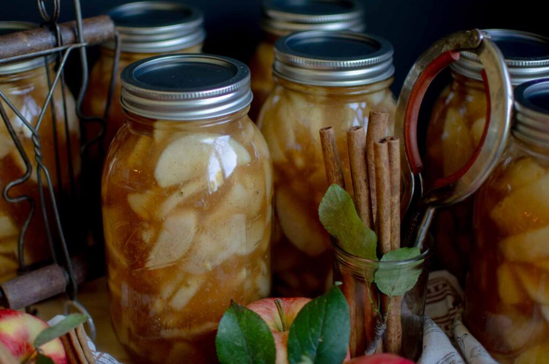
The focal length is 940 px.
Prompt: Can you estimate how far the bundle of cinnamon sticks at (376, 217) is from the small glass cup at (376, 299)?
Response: 4.6 centimeters

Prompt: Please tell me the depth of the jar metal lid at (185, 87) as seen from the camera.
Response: 50.9 centimeters

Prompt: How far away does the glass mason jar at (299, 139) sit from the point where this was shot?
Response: 57.0 centimeters

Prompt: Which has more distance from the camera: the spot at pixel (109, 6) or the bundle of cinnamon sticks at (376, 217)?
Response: The spot at pixel (109, 6)

